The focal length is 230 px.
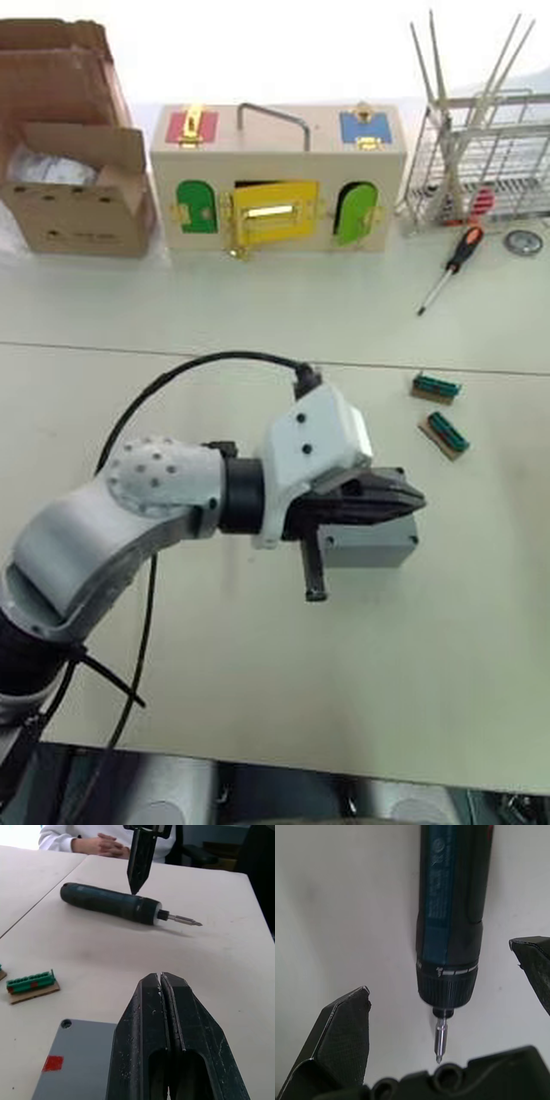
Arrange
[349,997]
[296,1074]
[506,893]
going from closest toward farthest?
1. [296,1074]
2. [349,997]
3. [506,893]

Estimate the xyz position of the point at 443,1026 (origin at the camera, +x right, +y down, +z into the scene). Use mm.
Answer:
(20, 42, 146)

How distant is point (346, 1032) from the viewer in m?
0.08

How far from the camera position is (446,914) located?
117 mm

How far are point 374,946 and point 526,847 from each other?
4.47 inches

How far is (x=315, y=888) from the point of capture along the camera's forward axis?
6.32 inches

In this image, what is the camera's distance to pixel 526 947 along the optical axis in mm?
88

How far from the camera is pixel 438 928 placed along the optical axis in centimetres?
12.1

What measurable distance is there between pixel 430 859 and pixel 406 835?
0.03 metres

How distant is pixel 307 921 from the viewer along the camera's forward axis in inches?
6.82

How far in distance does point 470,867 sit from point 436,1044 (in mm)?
111

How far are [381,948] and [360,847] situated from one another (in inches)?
2.66

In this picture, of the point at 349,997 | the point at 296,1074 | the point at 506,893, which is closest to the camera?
the point at 296,1074

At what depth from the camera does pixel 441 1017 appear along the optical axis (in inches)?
5.71

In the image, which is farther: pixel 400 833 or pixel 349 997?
pixel 400 833

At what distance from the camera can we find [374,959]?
170 millimetres

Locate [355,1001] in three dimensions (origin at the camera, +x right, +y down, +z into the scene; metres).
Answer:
(-0.023, 0.016, 0.095)

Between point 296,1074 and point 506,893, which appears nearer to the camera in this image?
point 296,1074

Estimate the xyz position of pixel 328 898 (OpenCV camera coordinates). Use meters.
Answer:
(-0.060, -0.045, 0.161)

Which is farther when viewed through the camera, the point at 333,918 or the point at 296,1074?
the point at 333,918

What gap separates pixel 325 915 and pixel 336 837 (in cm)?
5.3

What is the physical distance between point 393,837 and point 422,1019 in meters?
0.13

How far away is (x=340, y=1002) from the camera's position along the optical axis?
86 mm
